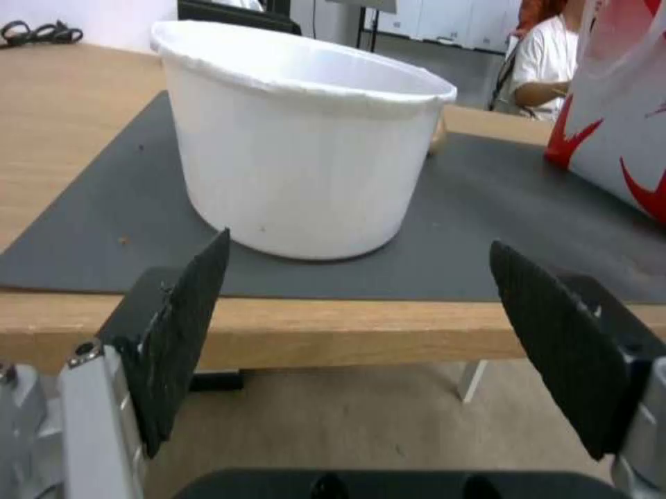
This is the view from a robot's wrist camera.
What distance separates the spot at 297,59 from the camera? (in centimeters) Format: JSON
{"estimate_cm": 36.3}
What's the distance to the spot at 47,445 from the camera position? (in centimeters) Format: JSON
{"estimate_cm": 7.3}
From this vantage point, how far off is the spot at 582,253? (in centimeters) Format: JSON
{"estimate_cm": 33.7}
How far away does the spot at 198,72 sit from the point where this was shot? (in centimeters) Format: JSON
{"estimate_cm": 18.7}
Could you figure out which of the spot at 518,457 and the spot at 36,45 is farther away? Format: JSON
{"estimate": "spot at 518,457"}
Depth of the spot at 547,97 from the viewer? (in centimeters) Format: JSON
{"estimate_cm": 182.4}
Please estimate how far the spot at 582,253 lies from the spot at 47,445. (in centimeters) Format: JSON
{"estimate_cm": 41.2}
